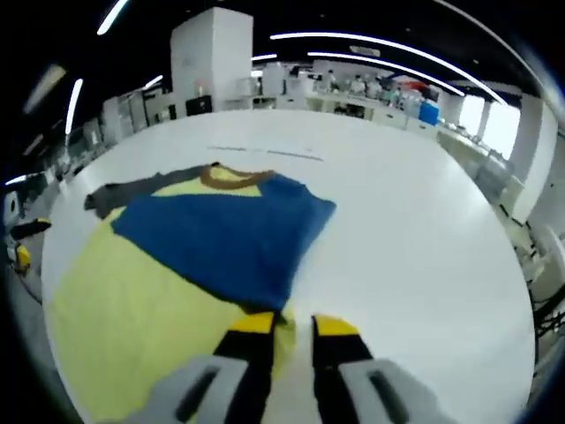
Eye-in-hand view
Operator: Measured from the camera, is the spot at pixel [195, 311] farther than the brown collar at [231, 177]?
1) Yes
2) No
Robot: 2
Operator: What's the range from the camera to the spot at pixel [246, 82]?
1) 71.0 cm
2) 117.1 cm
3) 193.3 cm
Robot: 3
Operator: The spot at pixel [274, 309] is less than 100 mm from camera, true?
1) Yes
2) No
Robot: 2
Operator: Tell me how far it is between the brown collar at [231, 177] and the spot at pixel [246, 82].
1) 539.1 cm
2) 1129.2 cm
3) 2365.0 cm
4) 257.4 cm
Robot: 4
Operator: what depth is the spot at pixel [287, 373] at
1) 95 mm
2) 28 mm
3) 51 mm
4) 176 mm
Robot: 1
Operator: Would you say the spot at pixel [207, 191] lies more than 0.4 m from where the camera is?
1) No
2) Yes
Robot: 1
